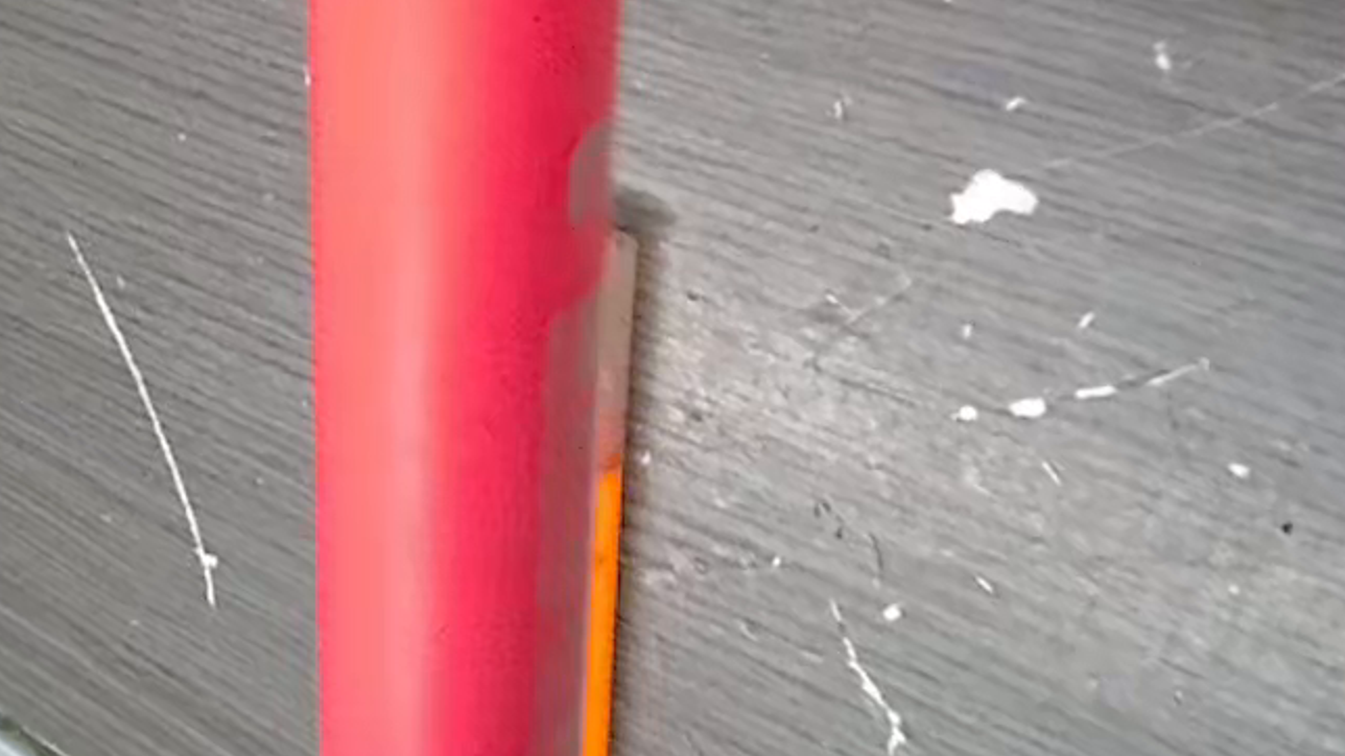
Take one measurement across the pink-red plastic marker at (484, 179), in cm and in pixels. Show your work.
Real span ≈ 1.4 cm
Edges: (312, 170), (608, 187)
Span in pixels = √((608 - 312)² + (187 - 170)²) = 296 px
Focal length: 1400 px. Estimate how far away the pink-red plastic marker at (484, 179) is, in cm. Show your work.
Distance = focal length × real span / span in pixels = 1400 × 1.4 / 296 = 6.6 cm
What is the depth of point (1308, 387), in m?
0.18
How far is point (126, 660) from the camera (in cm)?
32.2
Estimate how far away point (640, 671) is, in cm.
24.6
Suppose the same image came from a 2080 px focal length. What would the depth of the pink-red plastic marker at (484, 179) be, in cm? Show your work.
Distance = focal length × real span / span in pixels = 2080 × 1.4 / 296 = 9.8 cm
